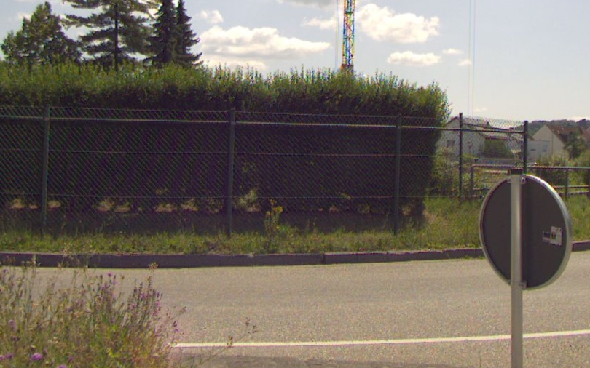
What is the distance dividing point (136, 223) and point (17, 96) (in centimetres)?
314

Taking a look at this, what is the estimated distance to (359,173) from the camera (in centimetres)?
1390

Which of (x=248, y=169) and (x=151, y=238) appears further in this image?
(x=248, y=169)

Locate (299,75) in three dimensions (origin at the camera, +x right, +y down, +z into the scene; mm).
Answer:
(72, -1897, 12924)

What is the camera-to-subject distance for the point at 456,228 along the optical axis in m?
12.5

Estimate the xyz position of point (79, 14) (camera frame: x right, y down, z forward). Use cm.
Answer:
(-1833, -1374, 5904)

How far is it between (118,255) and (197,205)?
10.2ft

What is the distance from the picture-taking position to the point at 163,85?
40.0ft

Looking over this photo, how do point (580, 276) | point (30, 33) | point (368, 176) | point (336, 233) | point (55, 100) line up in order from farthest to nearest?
point (30, 33) → point (368, 176) → point (55, 100) → point (336, 233) → point (580, 276)

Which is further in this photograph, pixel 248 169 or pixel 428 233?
pixel 248 169

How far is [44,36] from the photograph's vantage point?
176ft

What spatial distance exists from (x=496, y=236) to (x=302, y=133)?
8.94 metres

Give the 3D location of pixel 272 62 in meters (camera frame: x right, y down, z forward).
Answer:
(-0.42, -2.12, 12.92)

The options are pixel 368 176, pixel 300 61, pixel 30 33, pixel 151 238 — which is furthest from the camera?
pixel 30 33

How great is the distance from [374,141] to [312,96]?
1652 mm

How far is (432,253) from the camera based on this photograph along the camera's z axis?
36.4ft

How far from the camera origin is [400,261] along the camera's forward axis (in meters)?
10.2

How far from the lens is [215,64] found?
1235 cm

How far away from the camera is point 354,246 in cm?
1083

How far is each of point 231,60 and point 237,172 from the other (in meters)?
1.92

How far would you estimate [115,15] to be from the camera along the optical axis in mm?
58447

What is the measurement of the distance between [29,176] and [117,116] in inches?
72.2

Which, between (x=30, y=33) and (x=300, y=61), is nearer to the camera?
(x=300, y=61)
